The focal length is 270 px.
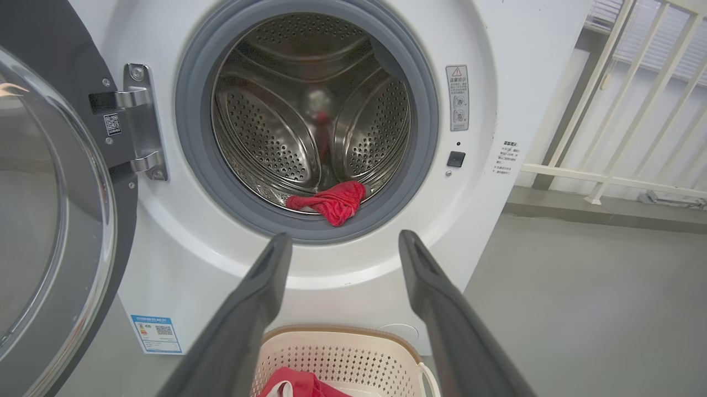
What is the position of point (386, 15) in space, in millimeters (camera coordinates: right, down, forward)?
(35, -185, 279)

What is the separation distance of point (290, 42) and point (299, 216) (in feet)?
1.245

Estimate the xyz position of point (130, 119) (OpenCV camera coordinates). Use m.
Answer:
(-0.241, -0.077, 0.280)

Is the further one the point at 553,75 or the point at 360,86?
the point at 360,86

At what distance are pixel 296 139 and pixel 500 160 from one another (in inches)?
18.85

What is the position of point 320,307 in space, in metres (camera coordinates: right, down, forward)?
(-0.056, 0.198, 0.451)

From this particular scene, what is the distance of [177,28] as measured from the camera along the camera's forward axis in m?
0.267

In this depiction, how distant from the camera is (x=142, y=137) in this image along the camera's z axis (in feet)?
0.984

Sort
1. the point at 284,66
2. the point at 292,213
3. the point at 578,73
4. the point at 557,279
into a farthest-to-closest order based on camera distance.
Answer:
1. the point at 578,73
2. the point at 557,279
3. the point at 284,66
4. the point at 292,213

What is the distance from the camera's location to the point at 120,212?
0.899ft

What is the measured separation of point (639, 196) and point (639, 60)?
2.426 feet

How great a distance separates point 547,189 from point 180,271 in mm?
1633

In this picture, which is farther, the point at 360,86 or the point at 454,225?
the point at 360,86

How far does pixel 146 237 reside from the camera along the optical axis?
355mm

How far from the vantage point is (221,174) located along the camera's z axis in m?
0.360

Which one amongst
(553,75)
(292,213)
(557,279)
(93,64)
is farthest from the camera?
(557,279)

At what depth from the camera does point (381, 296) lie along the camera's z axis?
45.3cm

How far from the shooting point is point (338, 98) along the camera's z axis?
64.6 centimetres

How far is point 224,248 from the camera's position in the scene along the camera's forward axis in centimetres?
39.7

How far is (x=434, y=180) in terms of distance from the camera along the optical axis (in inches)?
14.99

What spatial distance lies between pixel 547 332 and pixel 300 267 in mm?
676

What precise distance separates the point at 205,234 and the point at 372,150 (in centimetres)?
43.5

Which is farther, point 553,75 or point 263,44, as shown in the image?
point 263,44
